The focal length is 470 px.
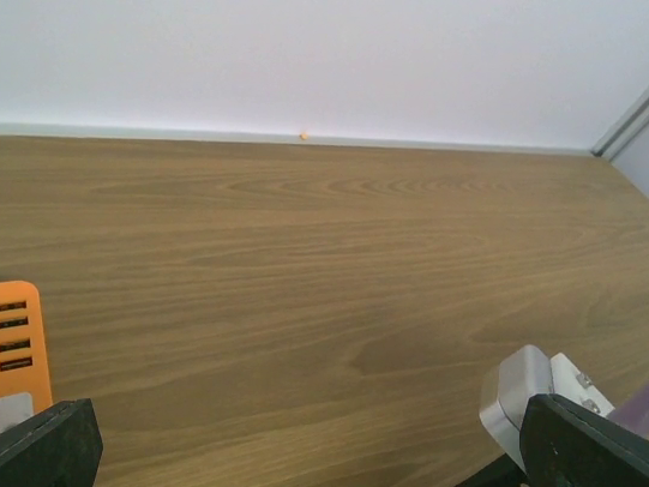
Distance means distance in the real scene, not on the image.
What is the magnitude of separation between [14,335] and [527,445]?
0.704 feet

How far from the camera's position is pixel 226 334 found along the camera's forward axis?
28.4 centimetres

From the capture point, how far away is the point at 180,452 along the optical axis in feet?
0.75

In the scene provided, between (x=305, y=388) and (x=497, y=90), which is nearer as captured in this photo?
(x=305, y=388)

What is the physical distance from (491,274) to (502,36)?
0.25 metres

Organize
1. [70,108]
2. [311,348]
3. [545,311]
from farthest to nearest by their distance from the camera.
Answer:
[545,311] > [70,108] > [311,348]

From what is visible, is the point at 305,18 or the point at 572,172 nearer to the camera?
the point at 305,18

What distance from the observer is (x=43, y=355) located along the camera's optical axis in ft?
0.68

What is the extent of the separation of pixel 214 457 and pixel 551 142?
25.71 inches

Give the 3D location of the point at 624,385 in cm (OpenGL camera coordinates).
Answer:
(24.3, -11.5, -38.3)

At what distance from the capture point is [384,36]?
431 mm

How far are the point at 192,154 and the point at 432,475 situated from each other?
293mm

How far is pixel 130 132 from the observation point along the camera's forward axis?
15.34 inches

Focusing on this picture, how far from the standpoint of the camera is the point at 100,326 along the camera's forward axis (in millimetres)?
258

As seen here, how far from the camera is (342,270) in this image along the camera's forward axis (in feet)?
1.17

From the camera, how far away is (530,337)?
15.06 inches

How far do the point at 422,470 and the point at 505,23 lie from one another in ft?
1.39

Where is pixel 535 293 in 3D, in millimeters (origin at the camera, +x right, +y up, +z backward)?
(188, -45, -425)

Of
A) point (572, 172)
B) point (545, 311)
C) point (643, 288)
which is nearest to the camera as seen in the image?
point (545, 311)

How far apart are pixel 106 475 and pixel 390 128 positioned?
438mm

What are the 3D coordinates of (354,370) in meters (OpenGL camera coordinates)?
(0.019, -0.081, -0.300)

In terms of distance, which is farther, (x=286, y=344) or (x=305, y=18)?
(x=305, y=18)

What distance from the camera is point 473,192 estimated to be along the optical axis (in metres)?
0.51
